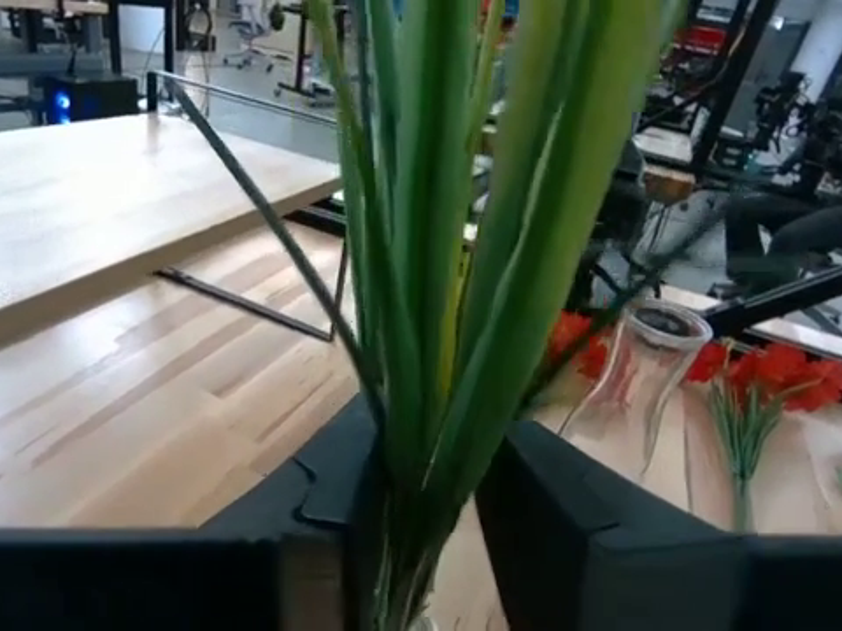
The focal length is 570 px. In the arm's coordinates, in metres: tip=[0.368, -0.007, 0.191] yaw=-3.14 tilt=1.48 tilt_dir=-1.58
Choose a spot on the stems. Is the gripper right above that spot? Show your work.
Stems: pixel (435, 333)
Going straight down, the gripper lands: below the picture
Gap right in the picture ≈ -0.007 m
Gap up in the picture ≈ -0.017 m, ignoring height (the point only appears above the landing spot because of the viewpoint)
Picture right, in the arm's axes = (cos(yaw), sin(yaw)) = (cos(-3.14), sin(-3.14)) = (-1.000, -0.002)
Picture up, in the arm's axes = (-sin(yaw), cos(yaw)) = (0.002, -1.000)
Move = gap right × picture right + gap up × picture up = -0.007 × (-1.000, -0.002) + (-0.017) × (0.002, -1.000) = (0.007, 0.017) m
Goal = tip + move = (0.368, -0.007) + (0.007, 0.017) = (0.375, 0.010) m
Length of the move = √(0.007² + 0.017²) = 0.018 m
Lined up (within 0.02 m)? 0.018 < 0.02, so yes
